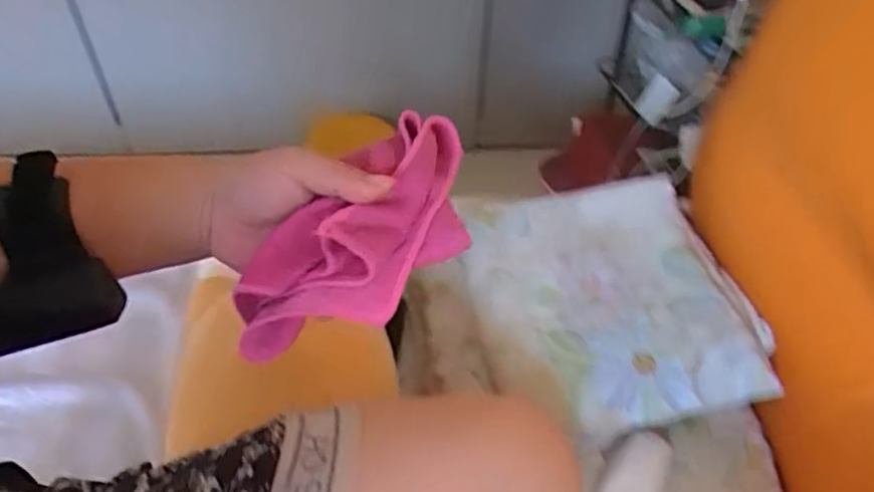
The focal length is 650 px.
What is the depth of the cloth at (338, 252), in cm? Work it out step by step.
Edge pixels: (241, 353), (462, 148)
True span ~ 17.5 cm
Span in pixels = sqrt((462 - 241)**2 + (353 - 148)**2) = 301 px
Distance from the camera = focal length * true span / span in pixels = 650 * 17.5 / 301 = 37.8 cm
